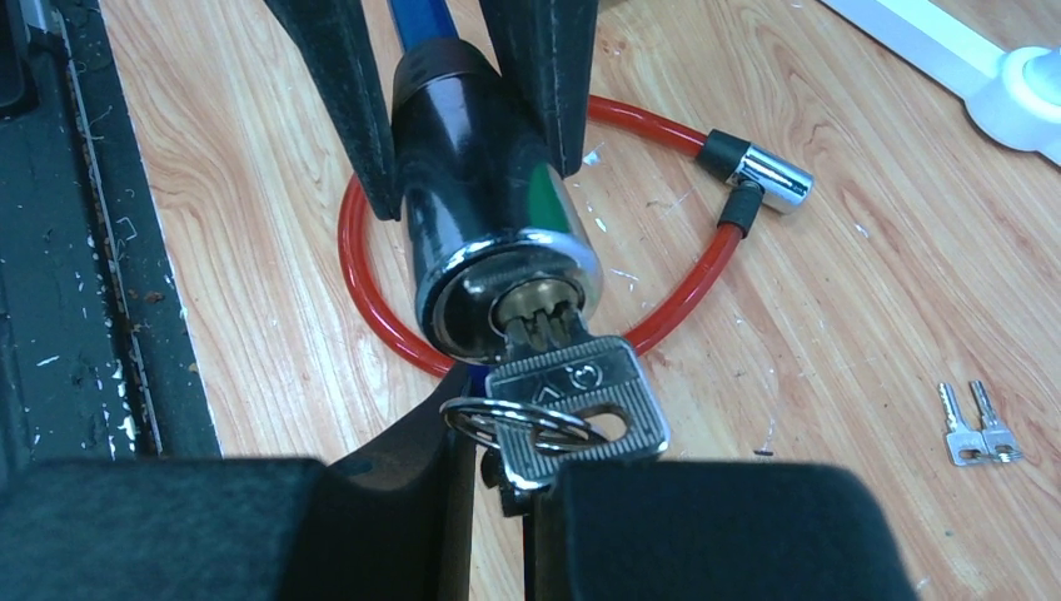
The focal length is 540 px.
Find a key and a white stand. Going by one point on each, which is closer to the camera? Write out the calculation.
Key: pixel (966, 445), depth ≈ 26.5 cm
White stand: pixel (1007, 82), depth ≈ 31.3 cm
Compare the depths: 26.5 < 31.3
Closer: key
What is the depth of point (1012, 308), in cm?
29.7
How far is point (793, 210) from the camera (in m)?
0.30
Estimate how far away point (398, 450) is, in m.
0.08
